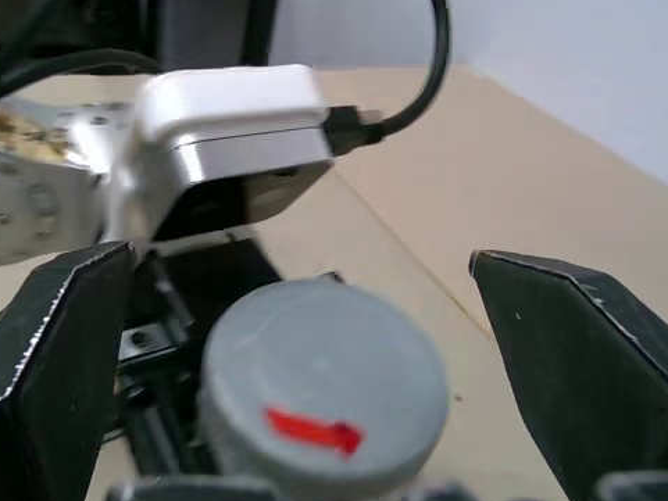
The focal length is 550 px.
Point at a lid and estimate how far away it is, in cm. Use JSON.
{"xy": [324, 389], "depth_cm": 10.4}
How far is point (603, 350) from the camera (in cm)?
6.8
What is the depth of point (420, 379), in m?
0.105
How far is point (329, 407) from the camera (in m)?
0.100
